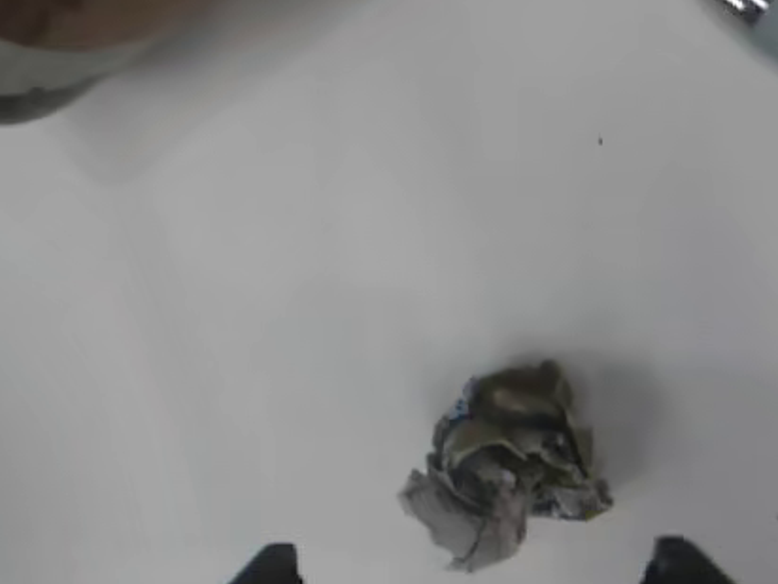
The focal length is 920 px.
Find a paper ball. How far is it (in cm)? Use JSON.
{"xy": [508, 465], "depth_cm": 16.2}
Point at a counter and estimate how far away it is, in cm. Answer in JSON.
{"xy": [150, 333], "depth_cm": 19.3}
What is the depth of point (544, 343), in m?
0.180
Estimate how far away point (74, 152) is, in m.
0.186
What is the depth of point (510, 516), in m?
0.159
